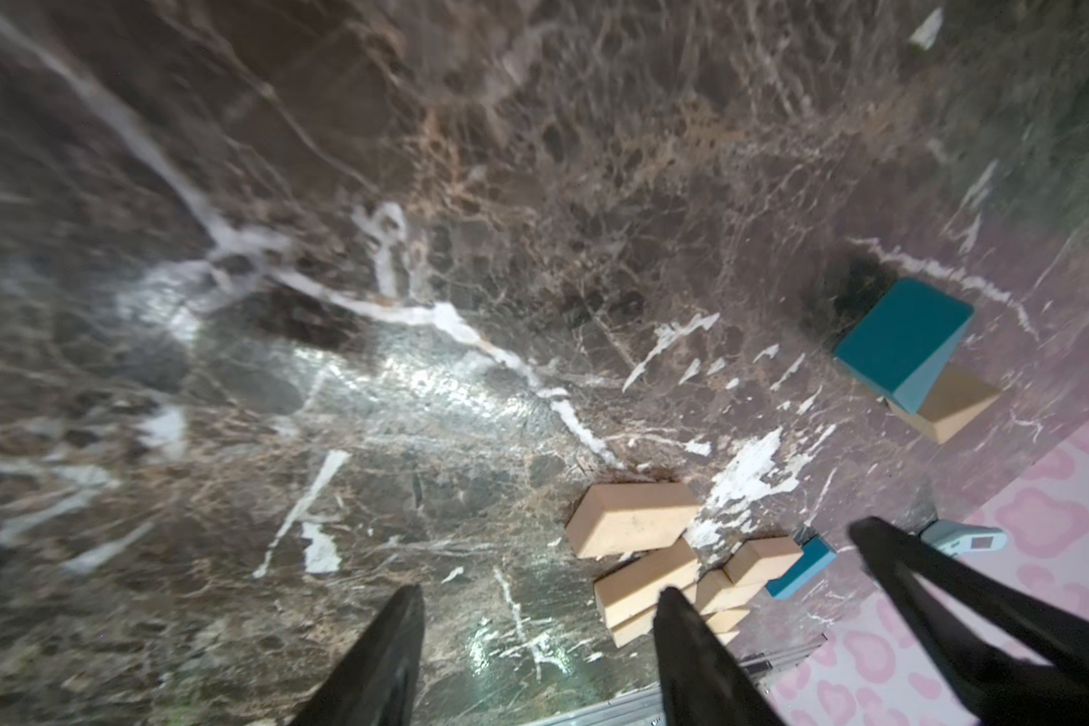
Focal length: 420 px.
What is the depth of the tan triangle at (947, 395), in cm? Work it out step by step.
Actual span ≈ 4.4 cm
Edge pixels: (912, 426), (973, 374)
Span in the image = √((973 - 912)² + (426 - 374)²) = 80 px
Distance = focal length × actual span / span in the image = 420 × 4.4 / 80 = 23.1 cm
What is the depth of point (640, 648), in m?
0.34
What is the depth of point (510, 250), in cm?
10.7
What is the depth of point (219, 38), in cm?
6.8
